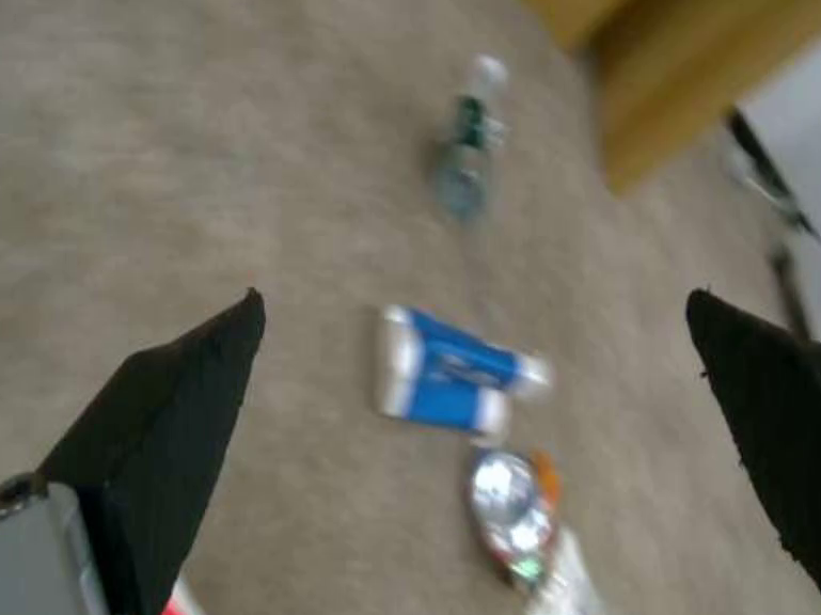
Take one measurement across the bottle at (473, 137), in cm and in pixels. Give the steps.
Physical size ≈ 16.6 cm
Edge pixels: (455, 215), (492, 57)
Apparent size = √((492 - 455)² + (215 - 57)²) = 162 px
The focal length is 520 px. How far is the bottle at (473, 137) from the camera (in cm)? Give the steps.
Distance from the camera = focal length · physical size / apparent size = 520 · 16.6 / 162 = 53.3 cm
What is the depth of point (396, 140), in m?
0.480
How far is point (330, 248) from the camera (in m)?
0.394
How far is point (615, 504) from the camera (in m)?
0.529
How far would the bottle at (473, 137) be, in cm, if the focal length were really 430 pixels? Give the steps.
Distance from the camera = focal length · physical size / apparent size = 430 · 16.6 / 162 = 44.1 cm
